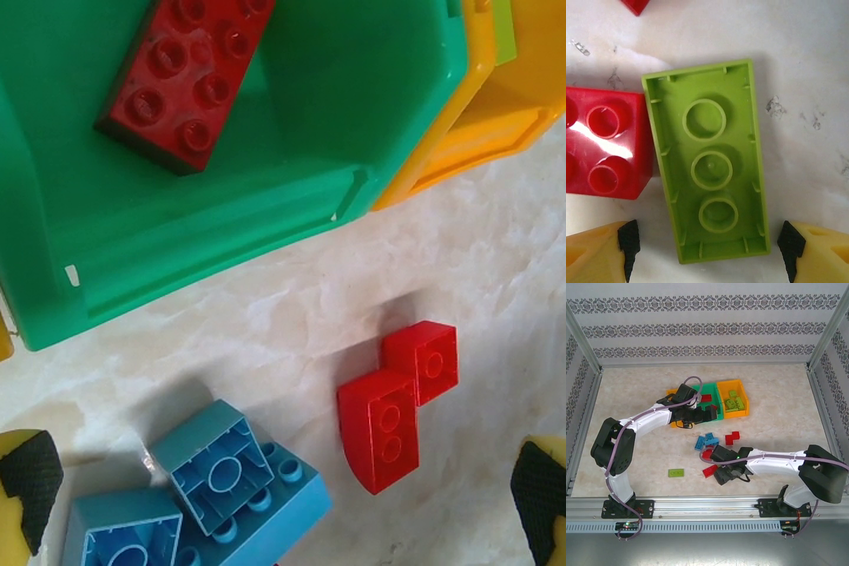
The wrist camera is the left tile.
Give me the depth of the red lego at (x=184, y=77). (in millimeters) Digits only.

137

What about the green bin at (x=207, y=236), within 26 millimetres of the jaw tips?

no

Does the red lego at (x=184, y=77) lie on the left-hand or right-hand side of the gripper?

left

